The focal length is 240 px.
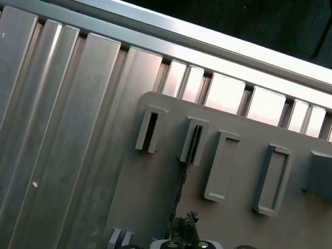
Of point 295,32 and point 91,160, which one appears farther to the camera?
point 295,32

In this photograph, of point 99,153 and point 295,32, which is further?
point 295,32

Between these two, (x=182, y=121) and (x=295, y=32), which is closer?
(x=182, y=121)

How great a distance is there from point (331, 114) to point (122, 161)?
19.7 cm

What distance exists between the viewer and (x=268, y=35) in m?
1.05

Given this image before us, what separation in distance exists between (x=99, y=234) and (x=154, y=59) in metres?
0.16

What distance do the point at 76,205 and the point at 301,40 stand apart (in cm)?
117.5

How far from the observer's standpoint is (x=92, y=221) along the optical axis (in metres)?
0.21

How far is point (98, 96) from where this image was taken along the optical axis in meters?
0.21

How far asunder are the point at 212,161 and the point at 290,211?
85 millimetres

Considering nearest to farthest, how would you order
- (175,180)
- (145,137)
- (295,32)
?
(145,137) < (175,180) < (295,32)

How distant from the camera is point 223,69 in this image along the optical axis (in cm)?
21.3

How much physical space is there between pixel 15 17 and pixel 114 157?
153 millimetres

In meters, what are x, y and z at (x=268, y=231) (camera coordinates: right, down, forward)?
(0.091, 0.095, 0.207)

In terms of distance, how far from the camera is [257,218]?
8.14 inches

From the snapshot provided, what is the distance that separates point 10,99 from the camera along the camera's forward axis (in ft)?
0.68

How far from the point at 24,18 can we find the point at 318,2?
1.26 meters

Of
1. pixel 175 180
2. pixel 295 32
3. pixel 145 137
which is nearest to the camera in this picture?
pixel 145 137

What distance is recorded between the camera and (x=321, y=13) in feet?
3.47

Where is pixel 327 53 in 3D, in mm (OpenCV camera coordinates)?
(727, -321, 1058)

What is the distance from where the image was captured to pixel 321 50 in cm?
105.7

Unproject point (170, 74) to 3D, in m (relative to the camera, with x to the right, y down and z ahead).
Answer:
(0.004, -0.045, 0.212)

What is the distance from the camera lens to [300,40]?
41.36 inches
